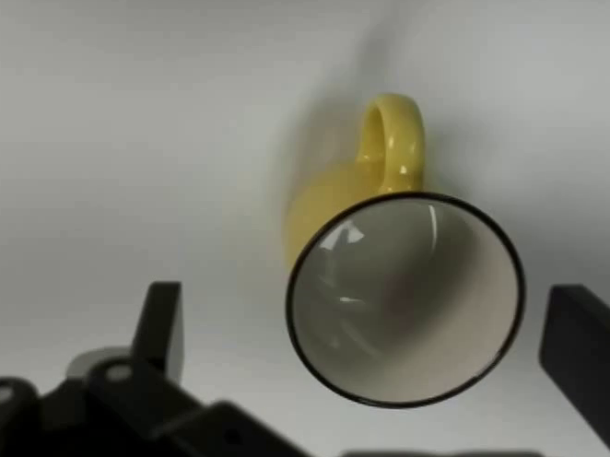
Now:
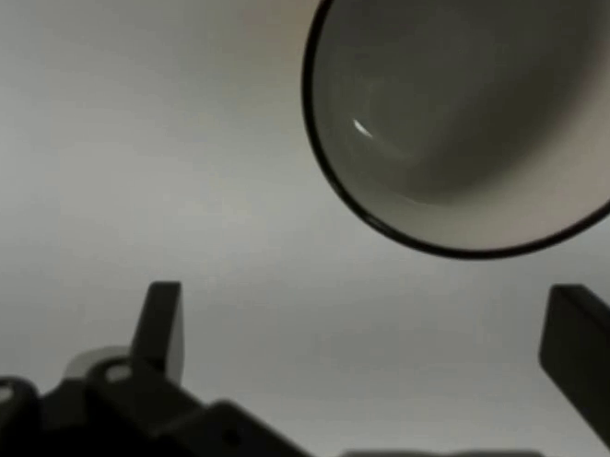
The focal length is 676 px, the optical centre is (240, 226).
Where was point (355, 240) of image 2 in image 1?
hidden
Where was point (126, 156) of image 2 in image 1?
hidden
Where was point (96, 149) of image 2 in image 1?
hidden
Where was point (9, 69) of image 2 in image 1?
[87, 300]
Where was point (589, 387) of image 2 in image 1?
on the gripper
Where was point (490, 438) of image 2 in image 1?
out of view
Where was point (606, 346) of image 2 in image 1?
on the gripper
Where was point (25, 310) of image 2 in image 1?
hidden
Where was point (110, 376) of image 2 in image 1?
on the gripper
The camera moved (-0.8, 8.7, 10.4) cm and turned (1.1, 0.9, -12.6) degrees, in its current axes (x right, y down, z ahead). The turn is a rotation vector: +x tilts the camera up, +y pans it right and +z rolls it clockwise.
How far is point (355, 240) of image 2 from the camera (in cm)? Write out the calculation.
Same point in image 1: hidden, so can't triangulate
Estimated depth: about 27.0 cm
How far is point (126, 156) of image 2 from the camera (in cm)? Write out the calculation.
Same point in image 1: hidden, so can't triangulate
Estimated depth: about 26.6 cm
